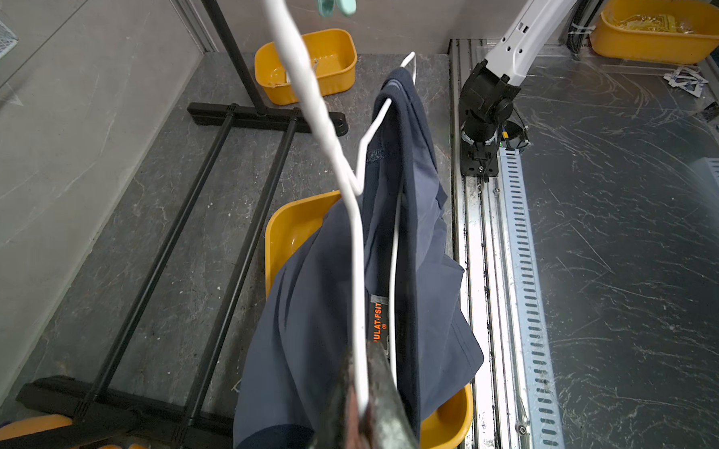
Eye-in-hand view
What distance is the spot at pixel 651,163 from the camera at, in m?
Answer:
0.52
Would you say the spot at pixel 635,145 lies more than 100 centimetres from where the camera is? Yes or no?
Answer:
No
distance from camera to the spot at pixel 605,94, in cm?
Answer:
59
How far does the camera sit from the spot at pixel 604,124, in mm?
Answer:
560
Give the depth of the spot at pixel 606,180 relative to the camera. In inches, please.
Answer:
20
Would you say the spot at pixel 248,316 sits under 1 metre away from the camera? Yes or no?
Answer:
Yes
